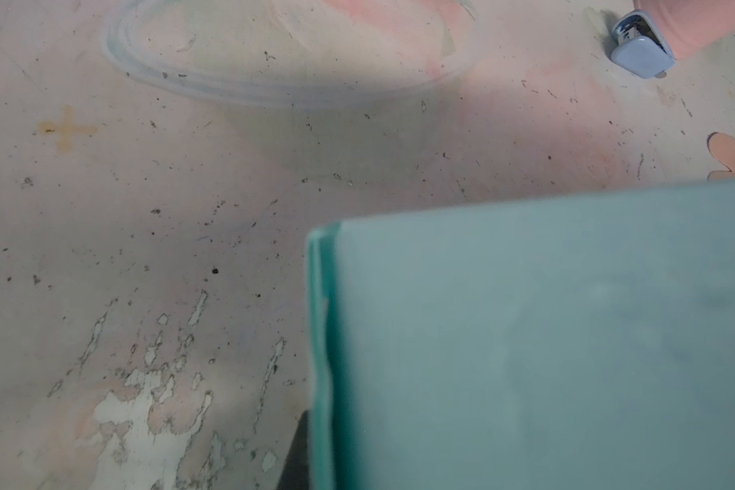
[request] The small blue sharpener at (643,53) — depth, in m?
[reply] roughly 0.319 m
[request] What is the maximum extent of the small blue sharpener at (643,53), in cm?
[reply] roughly 6.3 cm
